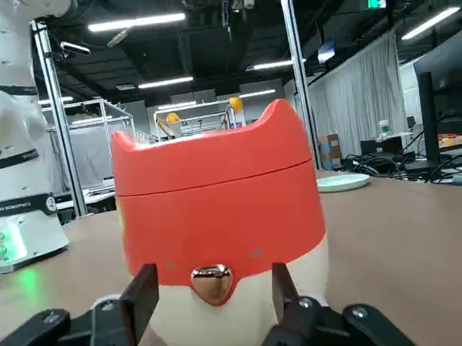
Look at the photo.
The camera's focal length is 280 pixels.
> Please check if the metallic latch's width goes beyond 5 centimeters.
No.
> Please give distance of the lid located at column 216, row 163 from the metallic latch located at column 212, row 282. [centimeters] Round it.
Roughly 7 centimeters in a straight line.
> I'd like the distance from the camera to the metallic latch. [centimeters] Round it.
Around 17 centimeters.
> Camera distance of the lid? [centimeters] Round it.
Estimated at 17 centimeters.
